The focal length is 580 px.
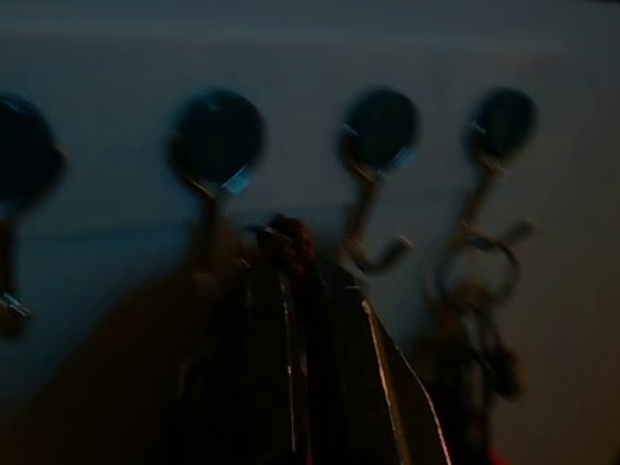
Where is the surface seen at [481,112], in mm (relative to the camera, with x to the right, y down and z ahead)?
(44, -31, 152)

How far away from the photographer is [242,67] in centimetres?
10.6

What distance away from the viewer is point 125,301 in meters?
0.108

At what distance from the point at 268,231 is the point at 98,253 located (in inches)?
1.35

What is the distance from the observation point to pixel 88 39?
8.8 cm

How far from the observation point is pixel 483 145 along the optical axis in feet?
0.492

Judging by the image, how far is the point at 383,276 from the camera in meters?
0.137

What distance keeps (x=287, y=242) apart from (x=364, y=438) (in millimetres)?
52

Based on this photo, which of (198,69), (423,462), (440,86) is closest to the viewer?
(423,462)

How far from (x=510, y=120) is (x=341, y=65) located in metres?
0.061

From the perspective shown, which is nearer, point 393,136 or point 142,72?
point 142,72

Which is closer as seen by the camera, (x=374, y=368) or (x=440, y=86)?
(x=374, y=368)

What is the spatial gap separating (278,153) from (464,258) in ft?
0.240

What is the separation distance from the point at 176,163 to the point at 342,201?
4.0cm

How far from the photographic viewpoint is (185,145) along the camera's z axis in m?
0.104

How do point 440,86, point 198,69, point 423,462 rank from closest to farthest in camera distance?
point 423,462 → point 198,69 → point 440,86

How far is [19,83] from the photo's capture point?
0.274ft

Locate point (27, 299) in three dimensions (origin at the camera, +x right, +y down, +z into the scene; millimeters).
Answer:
(-50, 12, 97)

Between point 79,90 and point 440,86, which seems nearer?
point 79,90

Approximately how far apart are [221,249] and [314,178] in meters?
0.028

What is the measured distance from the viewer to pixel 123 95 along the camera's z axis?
9.4cm

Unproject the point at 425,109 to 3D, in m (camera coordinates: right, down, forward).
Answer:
(0.028, -0.030, 0.140)

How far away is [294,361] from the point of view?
3.12 inches
